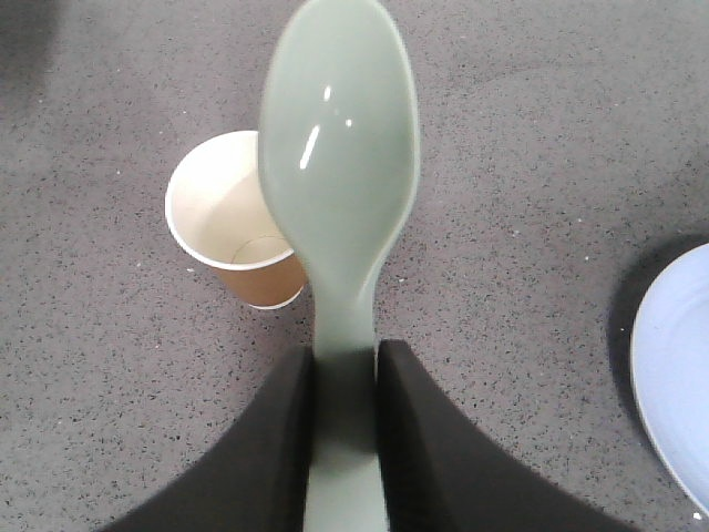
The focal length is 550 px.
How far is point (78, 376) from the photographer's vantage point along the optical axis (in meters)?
0.386

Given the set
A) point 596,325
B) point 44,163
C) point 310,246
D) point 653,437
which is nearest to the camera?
point 310,246

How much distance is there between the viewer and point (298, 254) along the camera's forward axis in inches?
5.18

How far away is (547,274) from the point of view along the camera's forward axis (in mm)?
426

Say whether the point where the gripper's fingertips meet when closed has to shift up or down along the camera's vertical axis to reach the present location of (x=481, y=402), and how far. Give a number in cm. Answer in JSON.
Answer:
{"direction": "down", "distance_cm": 8.1}

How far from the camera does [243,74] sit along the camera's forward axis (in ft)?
1.635

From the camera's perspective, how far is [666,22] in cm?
54.0

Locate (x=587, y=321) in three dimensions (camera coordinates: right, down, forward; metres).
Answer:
(0.183, 0.058, 0.411)

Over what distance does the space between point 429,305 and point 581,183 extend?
172 millimetres

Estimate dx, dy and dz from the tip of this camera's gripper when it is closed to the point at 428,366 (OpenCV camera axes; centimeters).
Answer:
(6.2, 5.8, 27.4)

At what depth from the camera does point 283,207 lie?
134 mm

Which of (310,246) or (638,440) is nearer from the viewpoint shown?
(310,246)

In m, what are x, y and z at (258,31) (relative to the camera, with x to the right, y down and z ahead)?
(-0.079, -0.200, 0.520)

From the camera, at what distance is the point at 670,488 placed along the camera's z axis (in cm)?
36.7

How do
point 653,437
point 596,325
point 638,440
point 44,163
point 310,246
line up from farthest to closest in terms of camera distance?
point 44,163
point 596,325
point 638,440
point 653,437
point 310,246

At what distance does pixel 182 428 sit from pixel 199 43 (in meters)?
0.341

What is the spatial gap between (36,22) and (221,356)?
14.68 inches

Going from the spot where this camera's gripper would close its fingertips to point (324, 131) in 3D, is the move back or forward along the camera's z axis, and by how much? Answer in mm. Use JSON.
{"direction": "forward", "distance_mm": 21}

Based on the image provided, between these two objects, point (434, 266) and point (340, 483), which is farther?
point (434, 266)

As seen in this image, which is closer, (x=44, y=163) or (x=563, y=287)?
(x=563, y=287)

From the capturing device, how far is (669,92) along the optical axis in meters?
0.504

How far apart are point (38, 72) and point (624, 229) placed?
0.522 m

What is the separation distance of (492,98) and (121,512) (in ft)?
1.423

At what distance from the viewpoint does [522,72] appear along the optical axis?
50.8 centimetres

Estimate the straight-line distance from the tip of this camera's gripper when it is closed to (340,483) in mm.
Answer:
21

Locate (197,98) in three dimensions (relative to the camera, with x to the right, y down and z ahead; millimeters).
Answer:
(-128, -129, 487)

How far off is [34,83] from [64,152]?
0.083 meters
